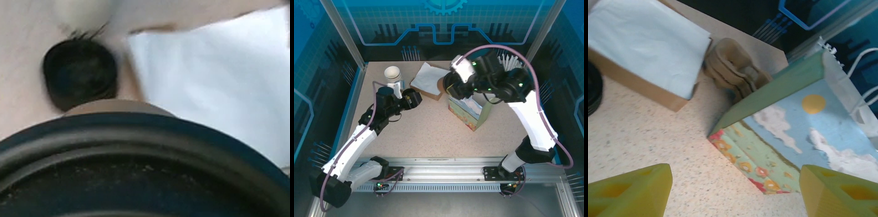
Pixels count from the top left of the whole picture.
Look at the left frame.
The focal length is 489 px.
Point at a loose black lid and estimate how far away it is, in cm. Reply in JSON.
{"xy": [80, 73], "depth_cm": 57.7}
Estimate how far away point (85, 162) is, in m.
0.086
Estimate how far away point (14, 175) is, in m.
0.087
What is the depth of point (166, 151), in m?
0.084
